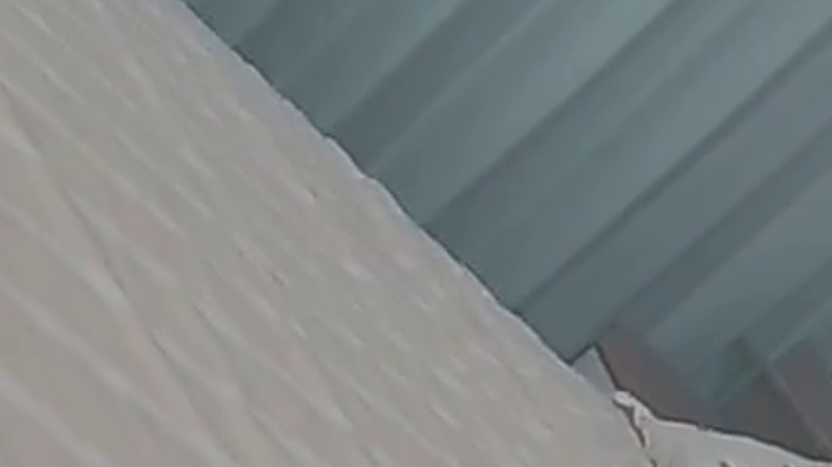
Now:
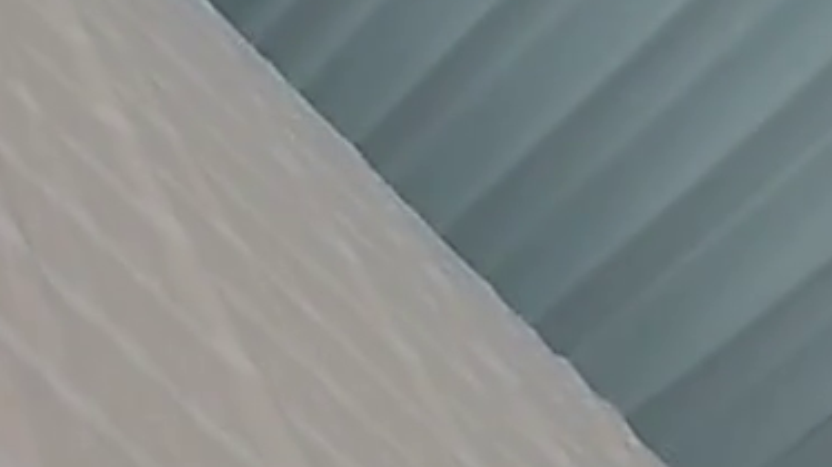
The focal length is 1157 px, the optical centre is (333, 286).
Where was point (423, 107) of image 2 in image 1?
out of view
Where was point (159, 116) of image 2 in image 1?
out of view
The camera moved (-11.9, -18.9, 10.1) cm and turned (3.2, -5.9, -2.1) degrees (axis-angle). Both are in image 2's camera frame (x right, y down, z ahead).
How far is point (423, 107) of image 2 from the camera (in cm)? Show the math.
Match in image 1: out of view, so can't triangulate
Depth ≈ 160.7 cm
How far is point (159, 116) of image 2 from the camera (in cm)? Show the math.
Match in image 1: out of view, so can't triangulate
Depth ≈ 88.9 cm
